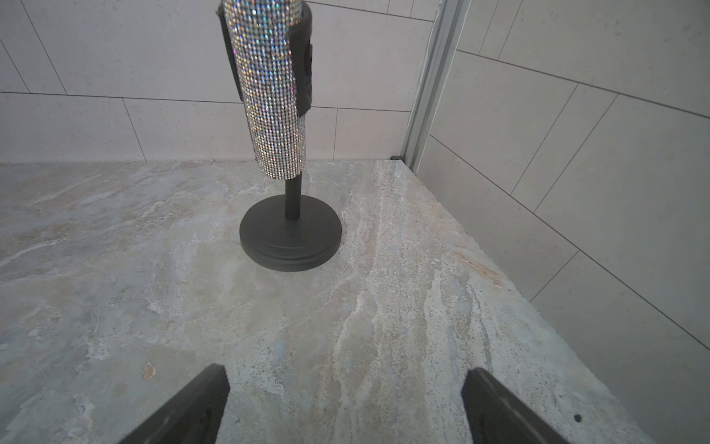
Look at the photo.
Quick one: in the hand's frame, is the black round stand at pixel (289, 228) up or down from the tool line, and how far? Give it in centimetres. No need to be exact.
3 down
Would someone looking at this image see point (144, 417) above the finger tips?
no
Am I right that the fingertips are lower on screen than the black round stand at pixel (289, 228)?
yes
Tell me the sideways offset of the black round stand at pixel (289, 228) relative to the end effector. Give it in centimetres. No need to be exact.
6 to the left
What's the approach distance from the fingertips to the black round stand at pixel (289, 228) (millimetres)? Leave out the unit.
187
